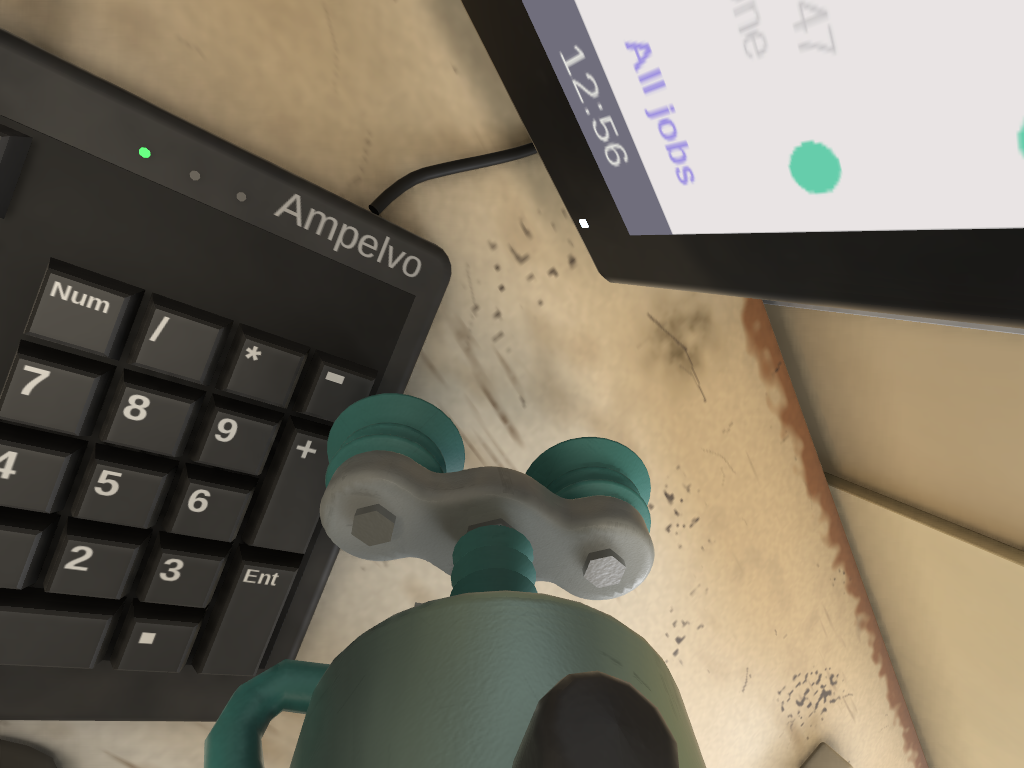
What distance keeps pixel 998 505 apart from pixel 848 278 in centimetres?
21.5

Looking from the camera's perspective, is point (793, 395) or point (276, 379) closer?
point (276, 379)

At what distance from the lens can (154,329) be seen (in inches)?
4.71

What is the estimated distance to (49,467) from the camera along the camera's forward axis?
0.12 m

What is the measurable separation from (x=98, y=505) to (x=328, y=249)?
0.08 m

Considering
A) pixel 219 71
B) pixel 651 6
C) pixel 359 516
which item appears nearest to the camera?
pixel 651 6

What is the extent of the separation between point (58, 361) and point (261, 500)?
54mm

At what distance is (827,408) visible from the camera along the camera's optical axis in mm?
257

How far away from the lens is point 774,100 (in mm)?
63

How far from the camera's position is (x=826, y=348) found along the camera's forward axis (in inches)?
9.11

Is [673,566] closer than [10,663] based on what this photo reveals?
No

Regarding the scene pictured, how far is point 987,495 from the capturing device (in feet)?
0.70

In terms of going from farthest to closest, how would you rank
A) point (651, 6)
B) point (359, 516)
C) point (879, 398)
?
point (879, 398) > point (359, 516) > point (651, 6)

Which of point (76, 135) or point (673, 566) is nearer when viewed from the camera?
point (76, 135)

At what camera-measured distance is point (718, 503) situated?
0.25 m

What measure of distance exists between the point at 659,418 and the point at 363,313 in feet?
0.43

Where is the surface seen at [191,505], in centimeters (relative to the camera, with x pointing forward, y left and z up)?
(13.1, 7.9, -3.0)

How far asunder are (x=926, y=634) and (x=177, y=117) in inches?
16.51

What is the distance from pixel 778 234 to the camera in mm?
76

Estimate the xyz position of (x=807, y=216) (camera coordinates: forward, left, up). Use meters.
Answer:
(0.070, -0.039, 0.022)

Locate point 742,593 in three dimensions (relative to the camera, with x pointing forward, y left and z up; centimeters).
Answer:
(27.3, -11.8, -10.7)

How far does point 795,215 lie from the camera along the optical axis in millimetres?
71

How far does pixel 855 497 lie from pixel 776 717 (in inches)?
5.78
